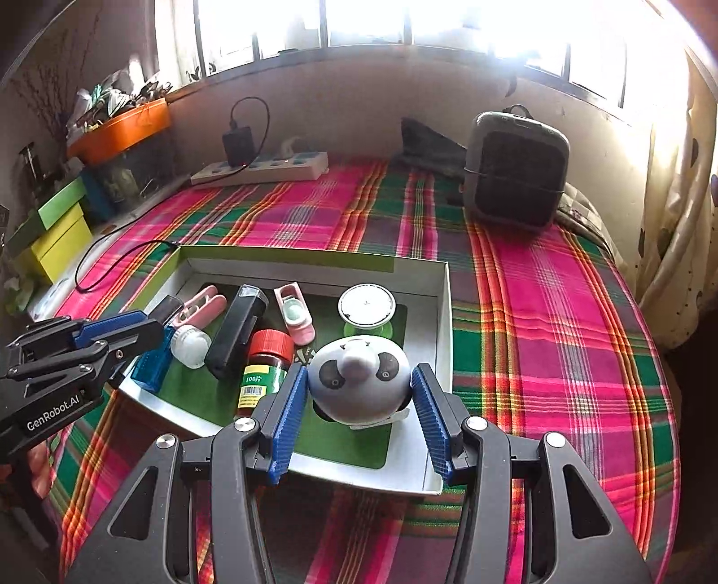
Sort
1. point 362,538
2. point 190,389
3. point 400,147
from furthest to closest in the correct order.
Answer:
point 400,147
point 190,389
point 362,538

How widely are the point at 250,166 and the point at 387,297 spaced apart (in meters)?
0.38

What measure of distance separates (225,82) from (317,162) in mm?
300

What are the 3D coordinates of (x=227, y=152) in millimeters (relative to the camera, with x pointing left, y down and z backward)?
(226, -259, -394)

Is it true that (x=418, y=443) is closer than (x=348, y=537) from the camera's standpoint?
No

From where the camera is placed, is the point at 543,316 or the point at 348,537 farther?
the point at 543,316

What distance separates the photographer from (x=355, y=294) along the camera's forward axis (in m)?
0.17

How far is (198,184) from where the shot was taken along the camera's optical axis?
414 millimetres

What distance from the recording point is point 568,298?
8.21 inches

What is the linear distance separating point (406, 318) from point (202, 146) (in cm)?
59.4

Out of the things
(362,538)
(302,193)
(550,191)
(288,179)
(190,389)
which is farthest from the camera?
(288,179)

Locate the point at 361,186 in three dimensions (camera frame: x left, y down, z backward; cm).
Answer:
(-0.6, -16.4, -36.9)

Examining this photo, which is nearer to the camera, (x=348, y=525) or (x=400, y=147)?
(x=348, y=525)

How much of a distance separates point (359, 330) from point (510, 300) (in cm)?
13.5

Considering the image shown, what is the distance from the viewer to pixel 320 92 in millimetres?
379

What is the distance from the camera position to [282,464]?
0.07 meters

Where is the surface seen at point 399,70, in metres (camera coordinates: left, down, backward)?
(-0.069, -0.374, -0.328)

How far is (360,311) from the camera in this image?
162 millimetres

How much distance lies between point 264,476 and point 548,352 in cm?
20.3

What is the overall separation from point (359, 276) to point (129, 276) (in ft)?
0.96

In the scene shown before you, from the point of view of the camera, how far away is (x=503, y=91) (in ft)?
0.99

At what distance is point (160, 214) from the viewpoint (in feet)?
1.23

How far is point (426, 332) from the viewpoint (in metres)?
0.19
